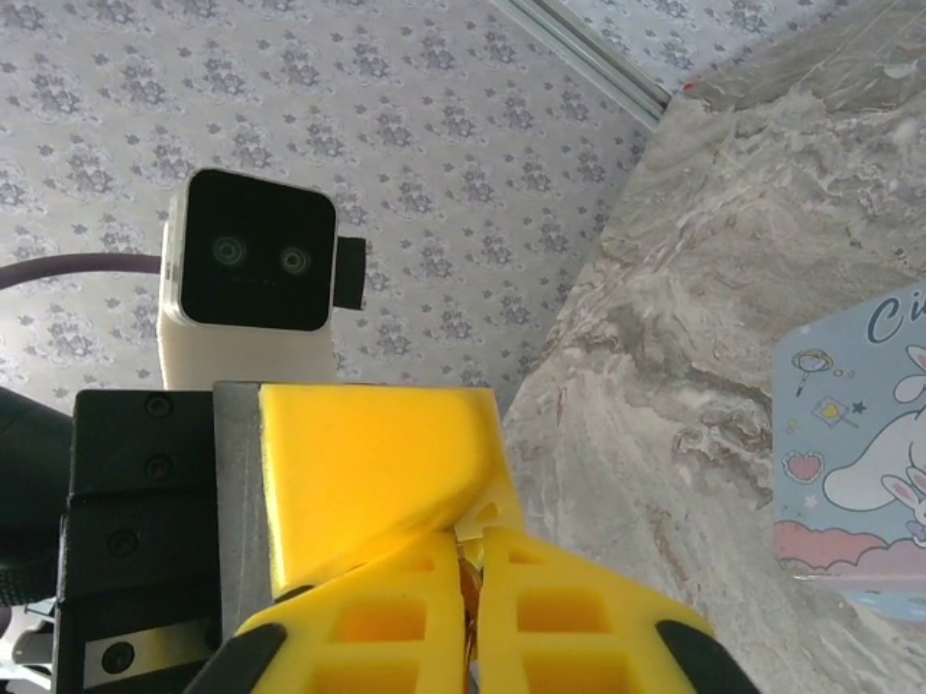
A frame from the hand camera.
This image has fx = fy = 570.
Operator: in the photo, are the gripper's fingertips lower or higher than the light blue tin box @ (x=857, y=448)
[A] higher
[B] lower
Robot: B
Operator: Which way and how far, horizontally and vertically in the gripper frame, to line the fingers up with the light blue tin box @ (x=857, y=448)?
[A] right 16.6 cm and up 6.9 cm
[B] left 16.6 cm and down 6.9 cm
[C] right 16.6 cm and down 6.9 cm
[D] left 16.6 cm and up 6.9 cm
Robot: C
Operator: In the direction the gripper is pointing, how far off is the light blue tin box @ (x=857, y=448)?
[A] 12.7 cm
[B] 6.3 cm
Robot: A
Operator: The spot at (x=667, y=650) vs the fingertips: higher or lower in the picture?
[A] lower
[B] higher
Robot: A
